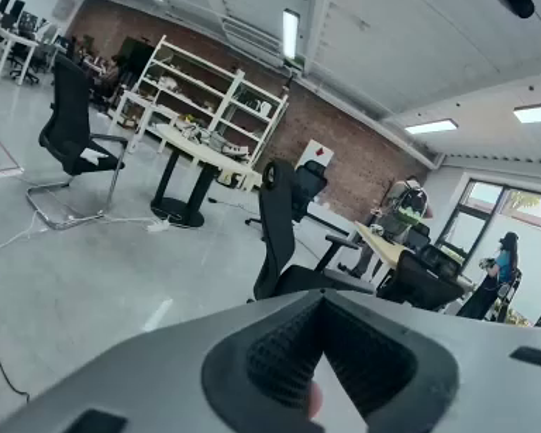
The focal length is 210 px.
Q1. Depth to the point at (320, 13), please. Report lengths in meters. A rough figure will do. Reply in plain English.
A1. About 1.8 m.

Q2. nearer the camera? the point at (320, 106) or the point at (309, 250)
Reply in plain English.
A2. The point at (309, 250), I think.

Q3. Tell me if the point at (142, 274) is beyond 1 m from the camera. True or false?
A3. true

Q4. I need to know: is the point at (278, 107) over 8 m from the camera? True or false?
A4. false

